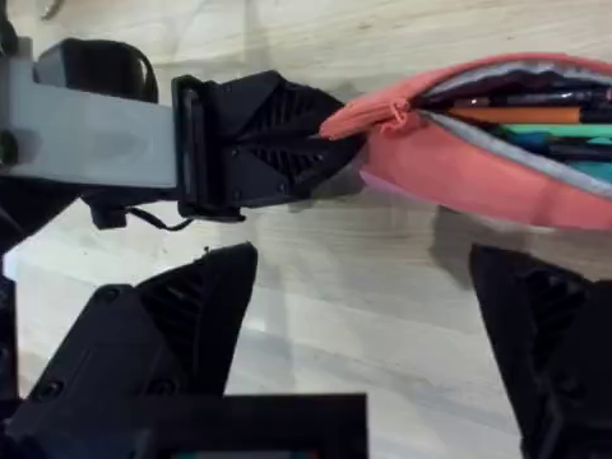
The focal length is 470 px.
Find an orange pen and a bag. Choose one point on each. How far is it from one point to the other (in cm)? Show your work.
Orange pen: pixel (506, 115), depth ≈ 28.9 cm
Bag: pixel (495, 179), depth ≈ 26.3 cm
Gap in the image plane ≈ 4.4 cm
Depth gap = 28.9 − 26.3 = 2.6 cm
Straight-line distance = √(gap in the image plane² + depth gap²) = √(4.4² + 2.6²) = 5.1 cm
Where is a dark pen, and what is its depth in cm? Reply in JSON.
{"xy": [546, 97], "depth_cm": 27.6}
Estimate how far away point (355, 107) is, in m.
0.285
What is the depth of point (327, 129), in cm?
30.6
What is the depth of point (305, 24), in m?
0.416
